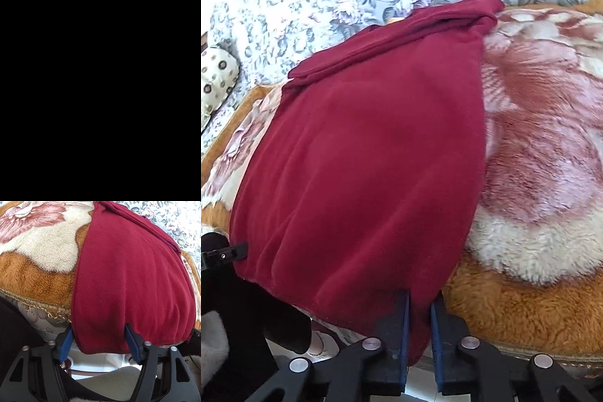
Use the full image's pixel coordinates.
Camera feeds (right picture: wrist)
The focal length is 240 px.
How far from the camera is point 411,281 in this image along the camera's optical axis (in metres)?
0.121

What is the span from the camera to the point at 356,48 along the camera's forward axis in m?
0.317

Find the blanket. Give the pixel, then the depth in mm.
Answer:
(583, 194), 96 mm

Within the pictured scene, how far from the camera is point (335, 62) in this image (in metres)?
0.324

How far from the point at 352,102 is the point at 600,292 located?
0.240 meters

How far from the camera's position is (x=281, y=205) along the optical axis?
0.674 ft

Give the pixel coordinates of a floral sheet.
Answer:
(296, 5)

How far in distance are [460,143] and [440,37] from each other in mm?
178

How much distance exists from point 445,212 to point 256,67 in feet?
2.755

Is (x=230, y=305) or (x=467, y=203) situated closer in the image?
(x=467, y=203)

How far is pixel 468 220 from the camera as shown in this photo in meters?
0.119

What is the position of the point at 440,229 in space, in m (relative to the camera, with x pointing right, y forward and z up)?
(0.020, 0.122, -0.015)

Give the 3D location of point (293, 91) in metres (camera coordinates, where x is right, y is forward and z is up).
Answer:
(-0.200, 0.371, 0.210)

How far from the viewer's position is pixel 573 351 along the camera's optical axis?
0.242 feet

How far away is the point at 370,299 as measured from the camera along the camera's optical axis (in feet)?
0.427

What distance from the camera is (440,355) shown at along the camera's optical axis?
0.221 ft

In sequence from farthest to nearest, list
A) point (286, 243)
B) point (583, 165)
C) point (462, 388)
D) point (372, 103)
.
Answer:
point (372, 103) → point (286, 243) → point (583, 165) → point (462, 388)

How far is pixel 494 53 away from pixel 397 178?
0.542ft

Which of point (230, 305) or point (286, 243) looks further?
point (230, 305)
